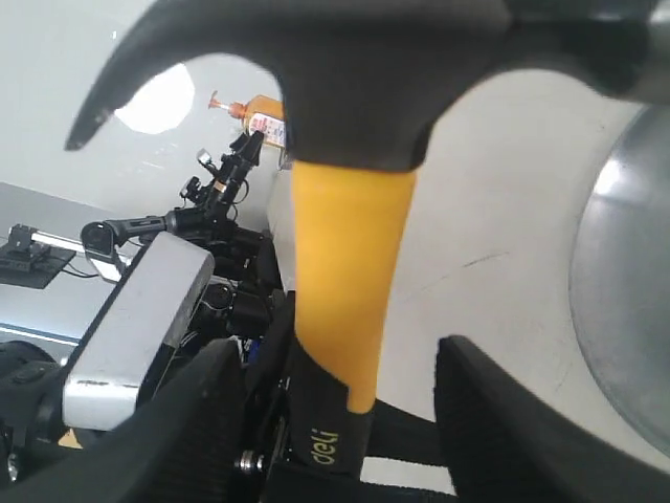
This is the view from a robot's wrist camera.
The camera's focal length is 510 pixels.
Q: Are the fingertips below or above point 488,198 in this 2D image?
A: below
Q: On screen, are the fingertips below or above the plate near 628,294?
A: below
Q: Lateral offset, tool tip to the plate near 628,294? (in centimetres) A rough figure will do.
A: 15 cm to the right
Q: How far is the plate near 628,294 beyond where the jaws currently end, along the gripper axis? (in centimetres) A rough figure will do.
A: 14 cm
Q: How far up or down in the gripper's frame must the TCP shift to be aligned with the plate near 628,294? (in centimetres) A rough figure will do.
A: 5 cm down
